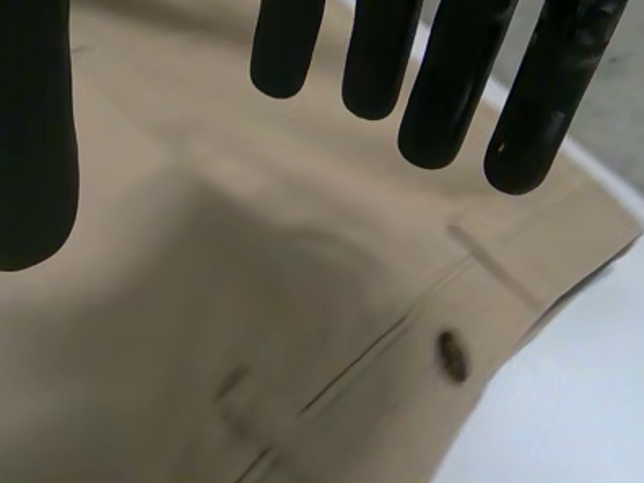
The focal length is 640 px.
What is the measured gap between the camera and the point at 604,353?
0.393m

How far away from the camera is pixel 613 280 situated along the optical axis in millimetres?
448

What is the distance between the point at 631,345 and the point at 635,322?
0.076 ft

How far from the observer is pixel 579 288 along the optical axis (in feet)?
1.392

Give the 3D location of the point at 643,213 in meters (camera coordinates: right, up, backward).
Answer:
(0.279, 0.024, -0.563)

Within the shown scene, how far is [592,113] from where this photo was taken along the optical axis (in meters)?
0.599

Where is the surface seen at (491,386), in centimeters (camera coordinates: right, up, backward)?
(8.9, -7.6, -34.2)

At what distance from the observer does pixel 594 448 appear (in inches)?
13.58

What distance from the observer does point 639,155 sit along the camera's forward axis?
586mm

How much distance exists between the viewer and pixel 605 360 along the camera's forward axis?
1.280 feet

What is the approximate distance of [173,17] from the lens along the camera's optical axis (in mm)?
410

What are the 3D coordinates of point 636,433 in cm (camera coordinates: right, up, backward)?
(17.4, -10.6, -36.3)

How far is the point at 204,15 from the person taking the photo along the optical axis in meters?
0.417
